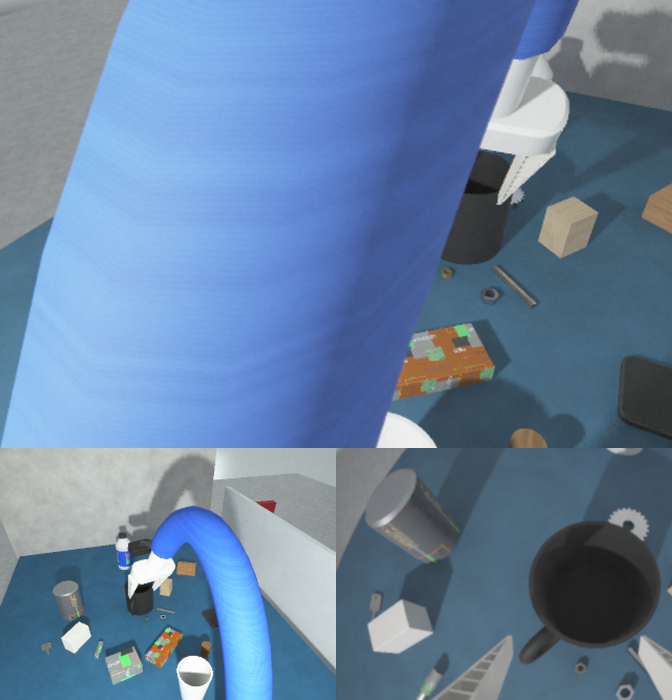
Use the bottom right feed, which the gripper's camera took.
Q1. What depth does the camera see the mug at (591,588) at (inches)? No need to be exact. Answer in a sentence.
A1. The distance from the camera to the mug at (591,588) is 9 in.

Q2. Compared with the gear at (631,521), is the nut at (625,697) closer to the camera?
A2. yes

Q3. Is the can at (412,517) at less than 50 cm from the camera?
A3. yes

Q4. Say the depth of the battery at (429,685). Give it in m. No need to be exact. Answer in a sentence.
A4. The estimated depth of the battery at (429,685) from the camera is 0.24 m.

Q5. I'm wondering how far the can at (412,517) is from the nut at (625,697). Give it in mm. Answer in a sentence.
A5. A straight line from the nut at (625,697) to the can at (412,517) would be 275 mm long.

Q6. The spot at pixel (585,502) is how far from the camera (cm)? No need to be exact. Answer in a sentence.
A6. Measured from the camera, the spot at pixel (585,502) is 26 cm away.

